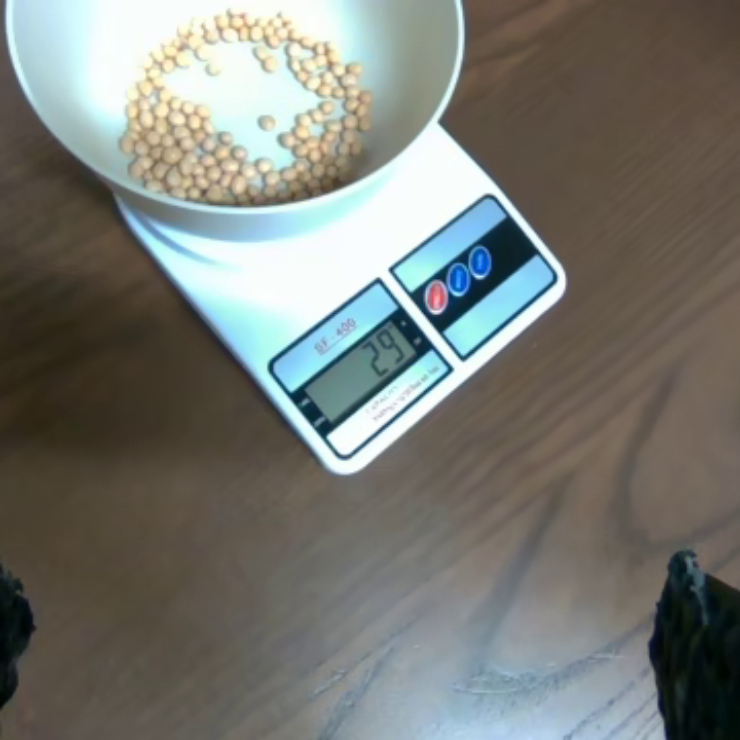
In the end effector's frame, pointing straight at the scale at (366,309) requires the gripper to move down.
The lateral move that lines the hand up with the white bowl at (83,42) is 4.2in to the left.
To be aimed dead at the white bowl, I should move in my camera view up.
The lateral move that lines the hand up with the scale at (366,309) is 0.4in to the right.
